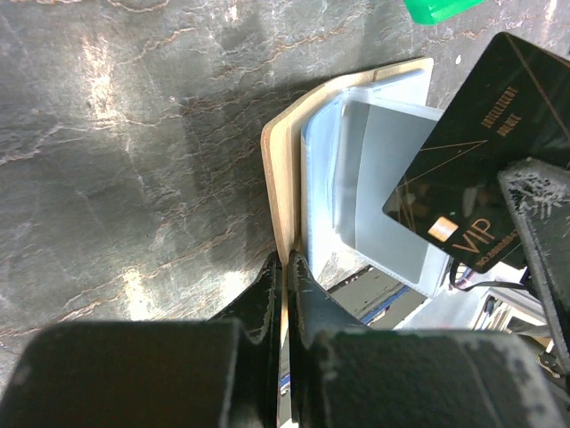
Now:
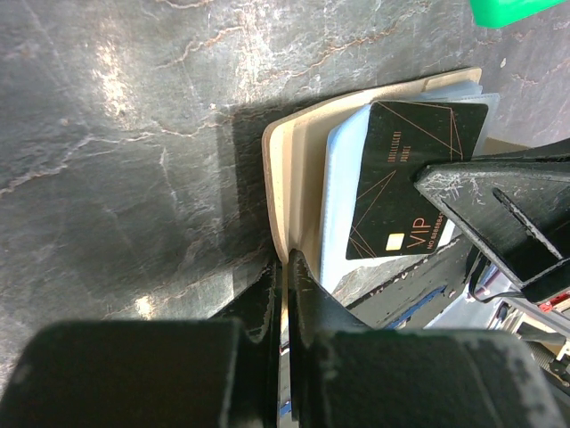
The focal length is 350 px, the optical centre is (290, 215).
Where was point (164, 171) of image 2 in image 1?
[130, 157]
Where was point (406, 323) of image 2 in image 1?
[385, 312]
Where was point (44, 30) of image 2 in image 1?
[14, 32]
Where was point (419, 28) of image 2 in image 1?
[367, 28]
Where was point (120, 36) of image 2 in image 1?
[83, 36]
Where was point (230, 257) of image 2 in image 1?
[199, 240]
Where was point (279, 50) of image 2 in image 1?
[231, 48]
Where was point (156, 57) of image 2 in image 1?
[116, 55]
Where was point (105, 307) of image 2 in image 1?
[81, 284]
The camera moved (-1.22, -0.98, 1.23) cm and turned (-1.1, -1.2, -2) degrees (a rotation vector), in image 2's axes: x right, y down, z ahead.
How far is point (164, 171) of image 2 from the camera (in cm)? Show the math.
In image 1: (130, 157)
Lens distortion: small
Without the rotation = (130, 157) rotated by (1.1, 1.2, 2) degrees = (140, 145)
Shift in y = 145 - 171 = -26 px
Pixels from centre = 145 - 215 = -70 px
Depth = (focal length × move down - pixels from centre × move ahead) / shift = (350 × (-0.98) - (-70) × 1.23) / (-26) = (-343 - (-86.1)) / (-26) = -256.9 / (-26) = 9.9 cm
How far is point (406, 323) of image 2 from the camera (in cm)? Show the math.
In image 1: (385, 312)
Lens distortion: small
Without the rotation = (385, 312) rotated by (1.1, 1.2, 2) degrees = (389, 309)
Shift in x = 389 - 406 = -17 px
Pixels from centre = 389 - 290 = 99 px
Depth = (focal length × move right - pixels from centre × move ahead) / shift = (350 × (-1.22) - 99 × 1.23) / (-17) = (-427 - 121.77) / (-17) = -548.77 / (-17) = 32.3 cm
